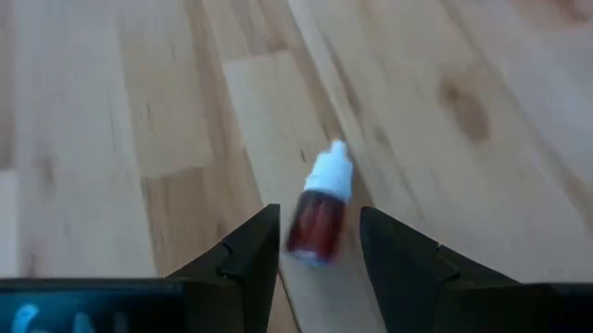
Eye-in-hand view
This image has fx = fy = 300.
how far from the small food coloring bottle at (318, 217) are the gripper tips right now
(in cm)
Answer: ~0.6 cm
